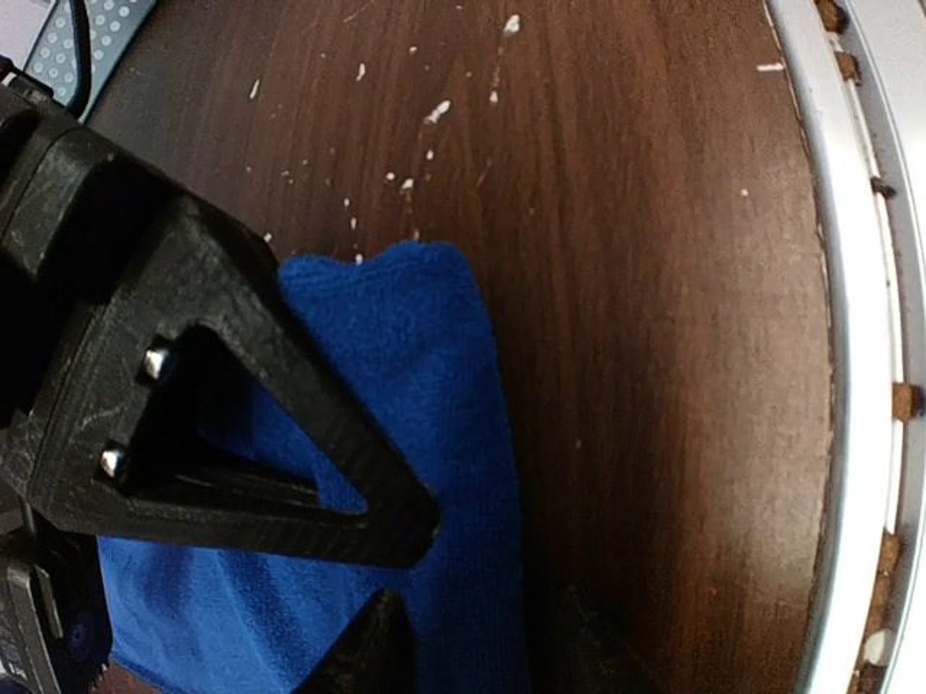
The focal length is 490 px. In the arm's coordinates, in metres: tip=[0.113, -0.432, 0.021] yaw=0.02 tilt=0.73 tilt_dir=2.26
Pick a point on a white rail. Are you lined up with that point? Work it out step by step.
White rail: at (854, 363)
Where the gripper would land, going straight down: (480, 614)
Error right in the picture ≈ 0.074 m
Error up in the picture ≈ 0.051 m
Picture right, in the arm's axes = (cos(yaw), sin(yaw)) = (cos(0.02), sin(0.02)) = (1.000, 0.020)
Picture up, in the arm's axes = (-sin(yaw), cos(yaw)) = (-0.020, 1.000)
Move = error right × picture right + error up × picture up = 0.074 × (1.000, 0.020) + 0.051 × (-0.020, 1.000) = (0.073, 0.052) m
New position = tip + move = (0.113, -0.432) + (0.073, 0.052) = (0.186, -0.380) m
Distance to move = √(0.073² + 0.052²) = 0.090 m
Lined up (within 0.02 m)? 0.090 ≥ 0.02, so no
